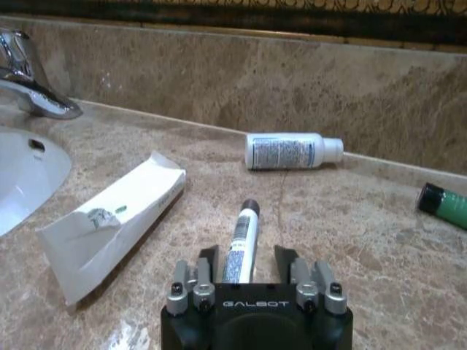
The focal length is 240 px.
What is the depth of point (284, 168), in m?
0.340
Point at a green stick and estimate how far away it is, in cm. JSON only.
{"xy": [441, 200], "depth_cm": 26.8}
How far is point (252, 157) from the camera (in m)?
0.326
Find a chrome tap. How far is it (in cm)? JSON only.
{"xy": [29, 95], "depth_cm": 44.2}
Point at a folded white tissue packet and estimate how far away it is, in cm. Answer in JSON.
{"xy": [109, 227], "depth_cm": 20.0}
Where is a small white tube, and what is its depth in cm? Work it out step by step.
Pixel: (246, 222)
Opposite edges: (231, 240), (256, 243)
Apparent size = sqrt((256 - 231)^2 + (243 - 240)^2) = 25 px
Actual size: about 2.3 cm
Depth = focal length * actual size / apparent size = 240 * 2.3 / 25 = 22.1 cm
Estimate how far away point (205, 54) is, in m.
0.407
